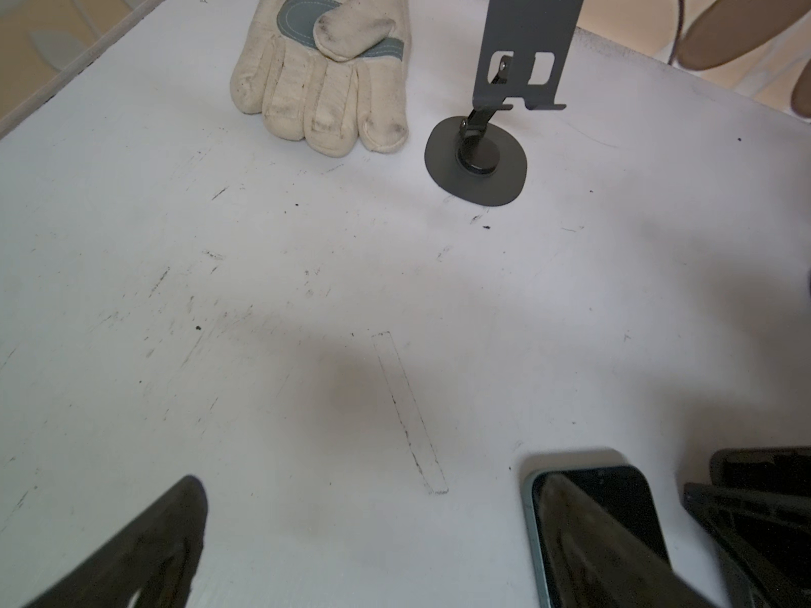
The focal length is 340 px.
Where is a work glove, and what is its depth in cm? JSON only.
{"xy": [321, 70], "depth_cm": 26.3}
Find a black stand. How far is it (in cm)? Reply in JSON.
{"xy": [476, 163], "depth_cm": 26.1}
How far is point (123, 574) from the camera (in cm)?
6.5
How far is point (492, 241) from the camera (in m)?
0.245
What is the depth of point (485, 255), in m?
0.240
